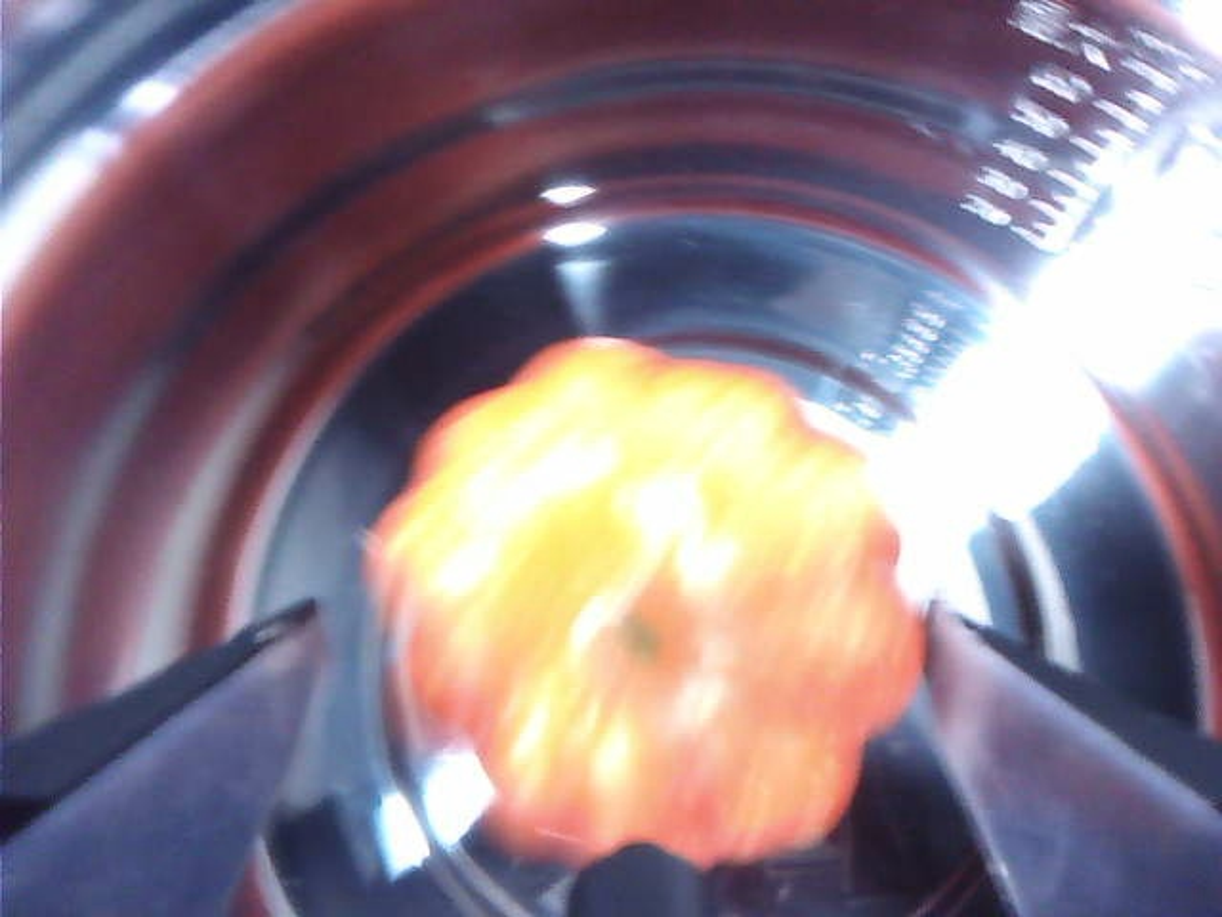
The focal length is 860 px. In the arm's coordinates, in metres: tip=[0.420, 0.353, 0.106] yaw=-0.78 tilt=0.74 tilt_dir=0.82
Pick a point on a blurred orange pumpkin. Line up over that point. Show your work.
Blurred orange pumpkin: pixel (650, 612)
Spot straight below the gripper: (625, 621)
Error right in the picture ≈ 0.003 m
Error up in the picture ≈ -0.003 m
Picture right, in the arm's axes = (cos(yaw), sin(yaw)) = (cos(-0.78), sin(-0.78)) = (0.711, -0.703)
Picture up, in the arm's axes = (-sin(yaw), cos(yaw)) = (0.703, 0.711)
Move = error right · picture right + error up · picture up = 0.003 · (0.711, -0.703) + (-0.003) · (0.703, 0.711) = (0.000, -0.004) m
New position = tip + move = (0.420, 0.353) + (0.000, -0.004) = (0.420, 0.349) m
Length of the move = √(0.000² + (-0.004)²) = 0.004 m
Lined up already (within 0.02 m)? 0.004 < 0.02, so yes
